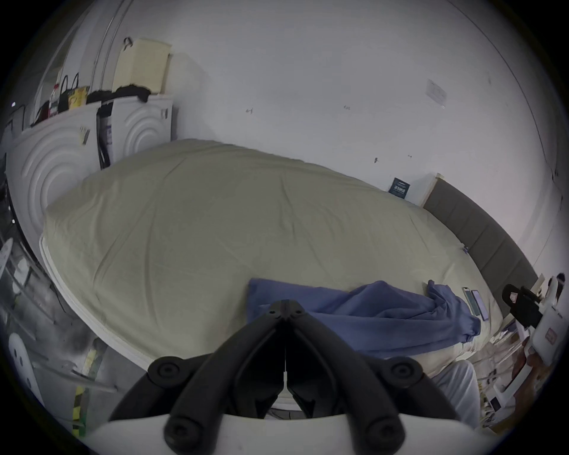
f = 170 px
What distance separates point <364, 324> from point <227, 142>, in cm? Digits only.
134.0

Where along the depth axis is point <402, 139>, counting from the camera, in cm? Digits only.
95.5

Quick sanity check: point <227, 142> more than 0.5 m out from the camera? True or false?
True.

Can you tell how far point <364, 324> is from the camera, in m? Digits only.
0.195

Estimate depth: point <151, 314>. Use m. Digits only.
0.175

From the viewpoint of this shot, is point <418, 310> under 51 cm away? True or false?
True.

